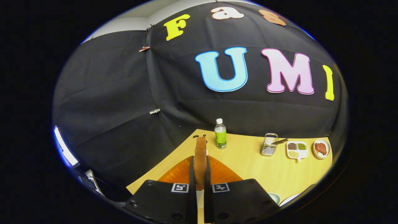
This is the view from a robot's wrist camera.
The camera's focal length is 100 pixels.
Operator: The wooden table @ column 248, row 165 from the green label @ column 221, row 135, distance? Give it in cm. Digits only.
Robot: 23.7
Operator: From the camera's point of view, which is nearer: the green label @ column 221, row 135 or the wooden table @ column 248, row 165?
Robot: wooden table
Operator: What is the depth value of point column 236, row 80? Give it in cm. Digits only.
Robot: 54.7
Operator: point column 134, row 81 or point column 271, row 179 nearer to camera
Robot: point column 271, row 179
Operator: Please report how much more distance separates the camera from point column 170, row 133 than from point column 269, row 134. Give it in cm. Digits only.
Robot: 55.4
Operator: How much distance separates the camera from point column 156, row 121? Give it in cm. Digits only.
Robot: 91.0
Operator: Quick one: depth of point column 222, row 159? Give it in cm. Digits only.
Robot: 48.7
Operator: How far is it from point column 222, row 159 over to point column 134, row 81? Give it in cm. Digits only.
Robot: 94.7
